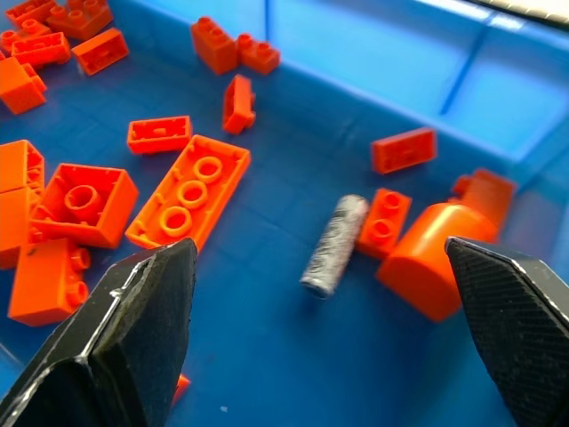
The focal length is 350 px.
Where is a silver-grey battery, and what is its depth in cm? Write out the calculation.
Pixel: (321, 277)
Edge pixels: (321, 238), (351, 252)
Span in pixels = √((351 − 321)² + (252 − 238)²) = 33 px
True span ≈ 1.4 cm
Depth = focal length × true span / span in pixels = 350 × 1.4 / 33 = 14.8 cm
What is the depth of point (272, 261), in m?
0.156
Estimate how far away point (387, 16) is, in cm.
17.0
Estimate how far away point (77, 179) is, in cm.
15.6
